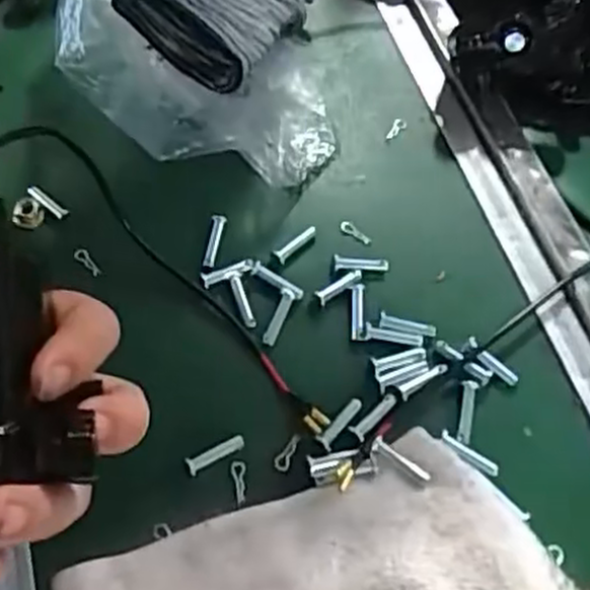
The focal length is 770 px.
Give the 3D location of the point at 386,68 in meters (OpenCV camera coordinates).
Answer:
(0.054, -0.135, 0.450)

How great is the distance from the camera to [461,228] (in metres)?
0.413

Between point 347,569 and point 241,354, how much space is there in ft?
0.340

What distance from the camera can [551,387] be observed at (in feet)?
1.243

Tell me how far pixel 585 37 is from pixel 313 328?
0.746ft

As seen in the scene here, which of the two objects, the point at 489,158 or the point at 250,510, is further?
the point at 489,158

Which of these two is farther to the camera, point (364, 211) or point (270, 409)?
point (364, 211)

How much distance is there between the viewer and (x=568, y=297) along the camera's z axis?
1.297ft

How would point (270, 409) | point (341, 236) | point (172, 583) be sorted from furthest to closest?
1. point (341, 236)
2. point (270, 409)
3. point (172, 583)

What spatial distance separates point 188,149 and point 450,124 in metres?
0.160

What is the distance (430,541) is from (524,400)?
3.36 inches

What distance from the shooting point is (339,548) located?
32.3cm

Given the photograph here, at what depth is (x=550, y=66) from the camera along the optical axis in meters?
0.424

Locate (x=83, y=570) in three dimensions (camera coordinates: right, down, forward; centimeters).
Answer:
(-8.4, 10.7, 31.5)

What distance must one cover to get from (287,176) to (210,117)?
5.4cm

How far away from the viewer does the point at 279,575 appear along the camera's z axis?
0.322m

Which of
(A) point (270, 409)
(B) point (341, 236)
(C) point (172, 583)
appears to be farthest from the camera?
(B) point (341, 236)

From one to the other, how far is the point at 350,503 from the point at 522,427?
90 mm

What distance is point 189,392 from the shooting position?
366mm

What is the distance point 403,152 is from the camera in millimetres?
434

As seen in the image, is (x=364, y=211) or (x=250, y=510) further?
(x=364, y=211)

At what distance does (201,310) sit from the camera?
378 millimetres

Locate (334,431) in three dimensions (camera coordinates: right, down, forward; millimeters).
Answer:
(16, 58, 353)
